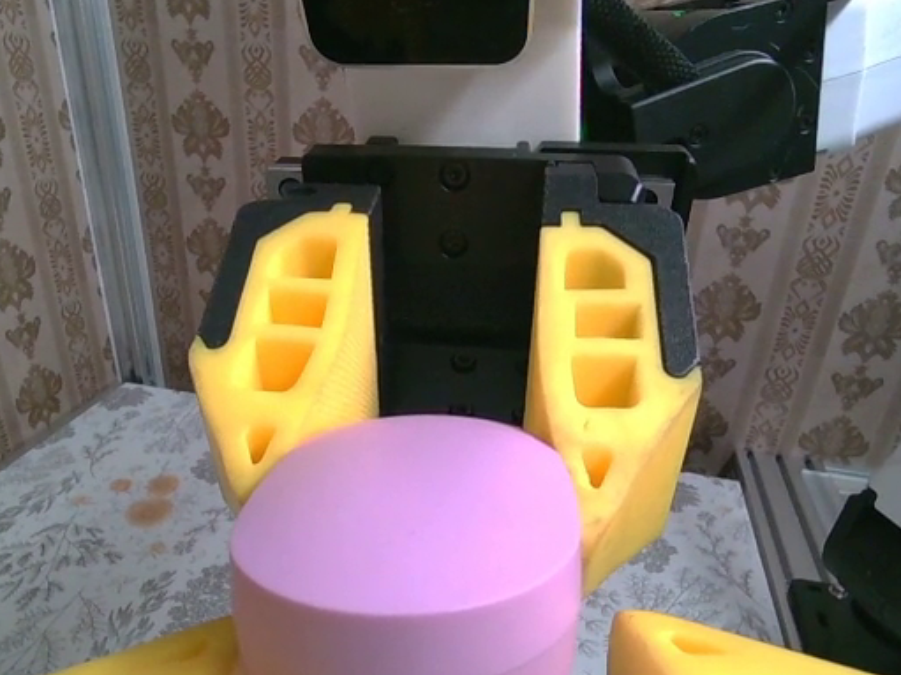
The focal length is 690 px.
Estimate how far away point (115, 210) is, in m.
0.785
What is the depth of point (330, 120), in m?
0.700
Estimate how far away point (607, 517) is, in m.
0.093
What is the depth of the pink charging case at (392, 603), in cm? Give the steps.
Real span ≈ 3.5 cm
Endpoints: (233, 603), (579, 603)
Apparent span = 579 − 233 = 346 px
Depth = focal length × real span ÷ apparent span = 690 × 3.5 ÷ 346 = 7.0 cm
